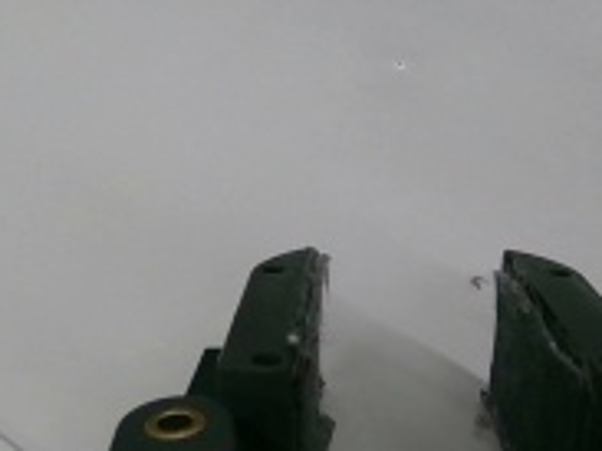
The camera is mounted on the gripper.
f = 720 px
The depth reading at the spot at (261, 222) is 138 mm.
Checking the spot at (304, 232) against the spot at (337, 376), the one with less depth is the spot at (337, 376).
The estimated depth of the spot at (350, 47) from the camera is 179 mm.
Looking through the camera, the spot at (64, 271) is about 127 mm away.
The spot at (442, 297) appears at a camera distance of 126 mm.
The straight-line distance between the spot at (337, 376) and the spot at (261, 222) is 39 mm.
